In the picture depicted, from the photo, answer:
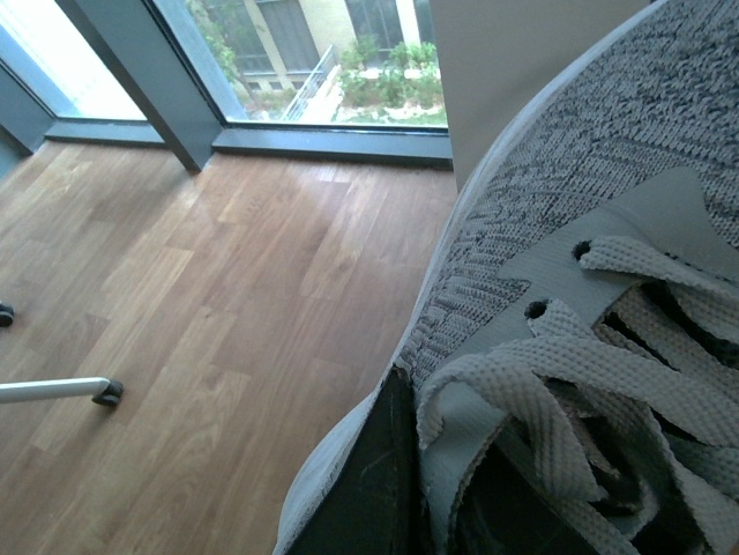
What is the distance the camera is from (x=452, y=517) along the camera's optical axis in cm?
6.3

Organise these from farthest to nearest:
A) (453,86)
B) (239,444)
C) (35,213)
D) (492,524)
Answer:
(35,213) → (239,444) → (453,86) → (492,524)

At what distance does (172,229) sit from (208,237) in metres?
0.124

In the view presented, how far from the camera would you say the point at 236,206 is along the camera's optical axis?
1.163 meters

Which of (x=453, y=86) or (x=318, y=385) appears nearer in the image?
(x=453, y=86)

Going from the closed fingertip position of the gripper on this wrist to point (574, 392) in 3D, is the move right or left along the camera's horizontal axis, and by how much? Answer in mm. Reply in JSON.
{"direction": "right", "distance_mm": 25}

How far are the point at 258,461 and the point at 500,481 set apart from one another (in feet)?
2.562

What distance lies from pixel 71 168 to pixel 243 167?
66.7cm

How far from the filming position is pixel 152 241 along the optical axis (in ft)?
3.834

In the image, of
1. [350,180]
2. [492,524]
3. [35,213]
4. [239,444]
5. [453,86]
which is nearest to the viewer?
[492,524]

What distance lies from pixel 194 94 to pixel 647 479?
1.324 meters

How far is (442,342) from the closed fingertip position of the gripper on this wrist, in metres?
0.016

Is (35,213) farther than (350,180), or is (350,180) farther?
(35,213)

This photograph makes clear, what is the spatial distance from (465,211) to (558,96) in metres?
0.036

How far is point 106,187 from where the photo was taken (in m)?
1.357

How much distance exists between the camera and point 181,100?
1161 mm

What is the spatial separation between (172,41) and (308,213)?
1.730 feet

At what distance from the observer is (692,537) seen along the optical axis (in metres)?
0.080

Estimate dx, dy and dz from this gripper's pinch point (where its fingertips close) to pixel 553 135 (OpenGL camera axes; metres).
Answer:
(0.034, 0.055, -0.005)

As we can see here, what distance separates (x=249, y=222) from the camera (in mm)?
1114

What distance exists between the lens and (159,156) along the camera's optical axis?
1.374 meters

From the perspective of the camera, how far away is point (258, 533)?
27.55 inches

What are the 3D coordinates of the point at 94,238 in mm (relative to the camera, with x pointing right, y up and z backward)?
(-744, 118, -1237)

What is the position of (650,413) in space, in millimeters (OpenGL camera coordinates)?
(46, -21, -75)

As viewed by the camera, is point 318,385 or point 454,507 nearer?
point 454,507

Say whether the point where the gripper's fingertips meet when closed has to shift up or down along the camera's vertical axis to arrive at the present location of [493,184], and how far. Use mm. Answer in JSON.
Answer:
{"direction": "up", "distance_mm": 45}

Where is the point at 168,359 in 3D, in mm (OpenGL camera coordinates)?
(-413, -157, -941)
